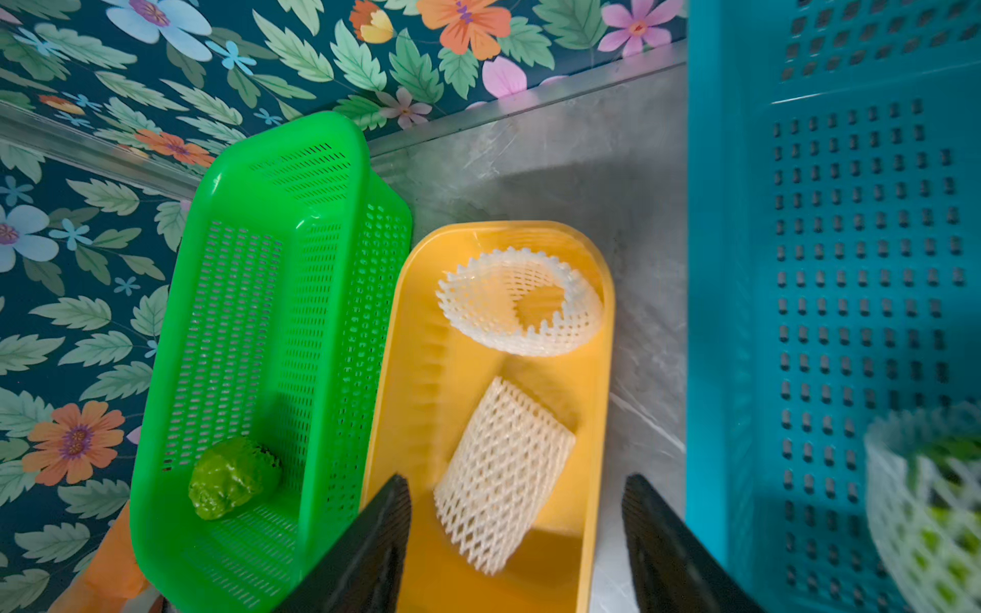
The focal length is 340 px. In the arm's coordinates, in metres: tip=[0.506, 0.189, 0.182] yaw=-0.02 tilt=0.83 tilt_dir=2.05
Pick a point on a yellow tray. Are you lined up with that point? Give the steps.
Yellow tray: pixel (441, 369)
Spot straight below the gripper: (617, 432)
Gap right in the picture ≈ -0.143 m
Gap up in the picture ≈ 0.041 m
Picture right, in the arm's axes = (cos(yaw), sin(yaw)) = (cos(-0.02), sin(-0.02)) = (1.000, -0.020)
Picture up, in the arm's axes = (-sin(yaw), cos(yaw)) = (0.020, 1.000)
Move = gap right × picture right + gap up × picture up = -0.143 × (1.000, -0.020) + 0.041 × (0.020, 1.000) = (-0.142, 0.044) m
Target = tip + move = (0.506, 0.189) + (-0.142, 0.044) = (0.364, 0.233) m
Distance to move = √((-0.142)² + 0.044²) = 0.149 m
Lined up (within 0.02 m)? 0.149 ≥ 0.02, so no
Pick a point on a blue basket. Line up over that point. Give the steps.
Blue basket: pixel (836, 122)
Spot straight below the gripper: (617, 432)
Gap right in the picture ≈ 0.141 m
Gap up in the picture ≈ 0.175 m
Picture right, in the arm's axes = (cos(yaw), sin(yaw)) = (cos(-0.02), sin(-0.02)) = (1.000, -0.020)
Picture up, in the arm's axes = (-sin(yaw), cos(yaw)) = (0.020, 1.000)
Move = gap right × picture right + gap up × picture up = 0.141 × (1.000, -0.020) + 0.175 × (0.020, 1.000) = (0.144, 0.172) m
Target = tip + move = (0.506, 0.189) + (0.144, 0.172) = (0.650, 0.361) m
Distance to move = √(0.144² + 0.172²) = 0.224 m
Lined up before moving (within 0.02 m)? 0.224 ≥ 0.02, so no
